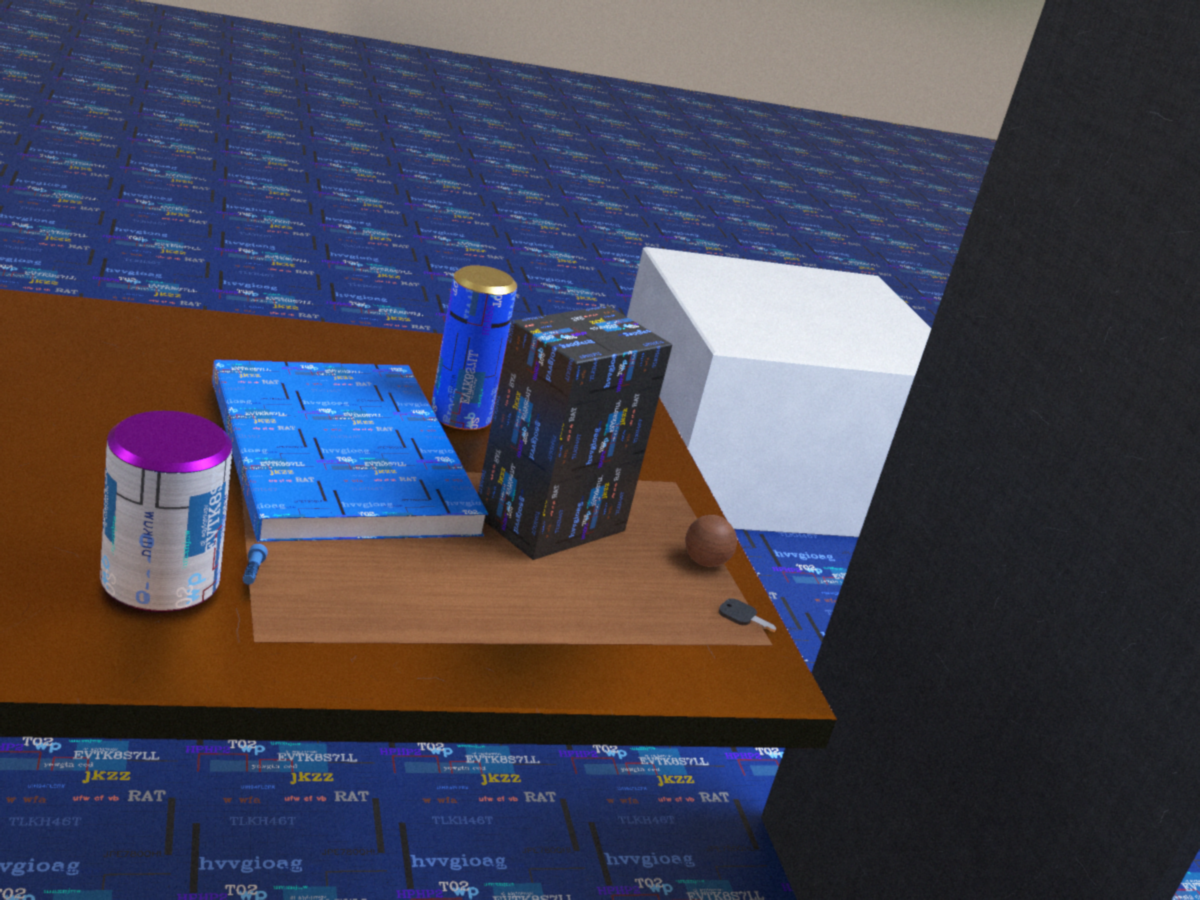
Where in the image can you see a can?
(164, 510)

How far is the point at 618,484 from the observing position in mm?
1040

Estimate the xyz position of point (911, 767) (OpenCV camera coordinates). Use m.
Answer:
(0.329, 0.335, 1.444)

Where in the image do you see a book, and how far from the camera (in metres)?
(342,453), 1.052 metres

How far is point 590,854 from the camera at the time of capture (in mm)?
1671

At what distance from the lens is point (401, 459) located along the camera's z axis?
106.3 centimetres

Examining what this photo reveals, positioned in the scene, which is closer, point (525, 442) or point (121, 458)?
point (121, 458)

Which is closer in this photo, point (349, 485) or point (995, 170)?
point (349, 485)

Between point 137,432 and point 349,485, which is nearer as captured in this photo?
point 137,432

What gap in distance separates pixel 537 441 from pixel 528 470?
0.026 meters

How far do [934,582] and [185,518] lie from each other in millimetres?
850

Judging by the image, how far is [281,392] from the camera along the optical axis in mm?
1119

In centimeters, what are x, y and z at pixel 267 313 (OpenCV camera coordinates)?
(-69.2, -28.4, 284.7)

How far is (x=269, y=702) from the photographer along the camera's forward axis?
816mm

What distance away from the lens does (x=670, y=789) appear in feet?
5.925

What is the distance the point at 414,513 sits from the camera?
3.272 feet

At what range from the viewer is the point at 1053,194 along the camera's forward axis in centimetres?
128.0

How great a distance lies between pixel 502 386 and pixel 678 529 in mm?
200

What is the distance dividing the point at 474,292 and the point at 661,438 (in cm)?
23.5
